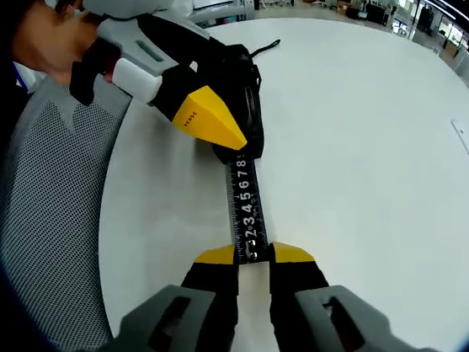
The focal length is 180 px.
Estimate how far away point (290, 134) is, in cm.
17.5
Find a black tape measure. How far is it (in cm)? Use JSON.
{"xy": [242, 189], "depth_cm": 13.0}
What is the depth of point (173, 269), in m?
0.118
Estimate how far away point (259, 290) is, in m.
0.108
